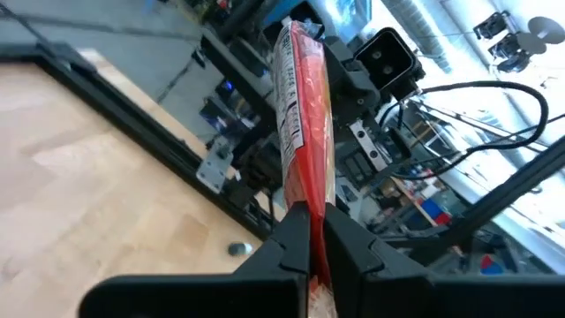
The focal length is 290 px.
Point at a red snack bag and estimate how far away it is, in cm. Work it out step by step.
Location: (301, 74)
Endpoints: (281, 156), (332, 152)
Size in the image = √((332 − 281)² + (156 − 152)²) = 51 px
Real size ≈ 2.1 cm
Distance from the camera = focal length × real size ÷ size in the image = 290 × 2.1 ÷ 51 = 11.9 cm
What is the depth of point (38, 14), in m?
2.069
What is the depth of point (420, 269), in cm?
6.0
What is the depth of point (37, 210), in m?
0.266
